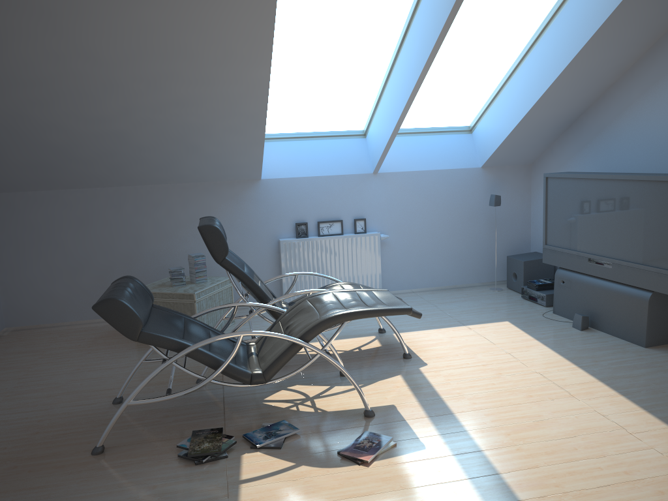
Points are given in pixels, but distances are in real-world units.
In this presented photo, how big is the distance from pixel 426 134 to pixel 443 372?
3.61 metres

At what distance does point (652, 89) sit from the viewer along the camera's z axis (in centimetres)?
521

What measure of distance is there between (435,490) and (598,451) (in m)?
1.03

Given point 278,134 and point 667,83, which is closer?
point 667,83

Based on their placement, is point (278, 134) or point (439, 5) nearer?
point (439, 5)

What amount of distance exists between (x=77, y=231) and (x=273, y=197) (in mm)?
2171

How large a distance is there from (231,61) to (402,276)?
11.7ft

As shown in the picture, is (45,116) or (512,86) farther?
(512,86)

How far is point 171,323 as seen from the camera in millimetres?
4000

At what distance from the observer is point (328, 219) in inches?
271

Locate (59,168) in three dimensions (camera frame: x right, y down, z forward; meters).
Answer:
(-2.76, -0.82, 5.80)

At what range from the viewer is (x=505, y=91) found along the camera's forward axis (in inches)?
253

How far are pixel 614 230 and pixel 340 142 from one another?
3.24 metres

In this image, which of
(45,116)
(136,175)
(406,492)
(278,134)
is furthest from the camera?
(278,134)

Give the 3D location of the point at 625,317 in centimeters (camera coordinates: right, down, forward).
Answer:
(256, 59, 508)

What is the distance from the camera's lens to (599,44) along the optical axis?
505 cm

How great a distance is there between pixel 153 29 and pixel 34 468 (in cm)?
299

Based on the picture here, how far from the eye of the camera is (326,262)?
682 centimetres

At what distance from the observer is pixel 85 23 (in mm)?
3997

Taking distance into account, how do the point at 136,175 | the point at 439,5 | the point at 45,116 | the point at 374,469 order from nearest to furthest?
the point at 374,469 → the point at 439,5 → the point at 45,116 → the point at 136,175

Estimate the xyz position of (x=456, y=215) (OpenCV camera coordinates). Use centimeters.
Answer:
(153, -43, 719)

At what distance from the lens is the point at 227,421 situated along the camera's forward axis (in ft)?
12.8

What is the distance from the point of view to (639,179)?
4.84m
